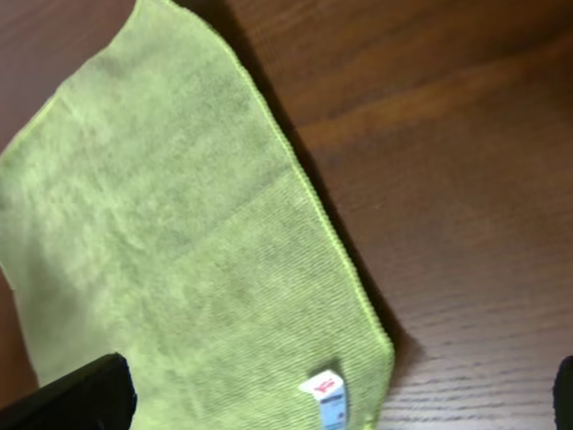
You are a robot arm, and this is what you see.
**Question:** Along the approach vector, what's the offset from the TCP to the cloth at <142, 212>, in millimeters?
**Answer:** roughly 202 millimeters

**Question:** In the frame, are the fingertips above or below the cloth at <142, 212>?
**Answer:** below

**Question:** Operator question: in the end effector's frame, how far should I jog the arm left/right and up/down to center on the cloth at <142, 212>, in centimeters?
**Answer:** 13.4 centimeters to the left, 4.2 centimeters down

